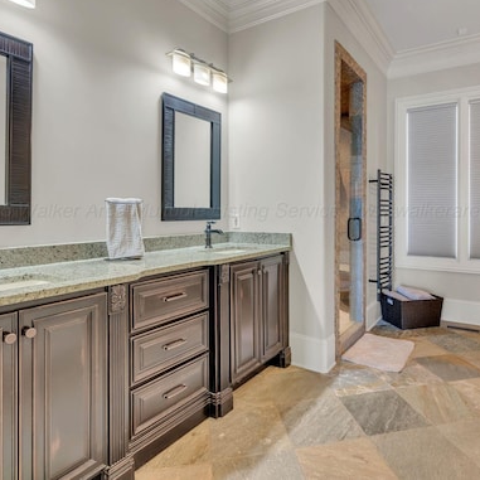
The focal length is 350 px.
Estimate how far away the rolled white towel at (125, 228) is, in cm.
203.1
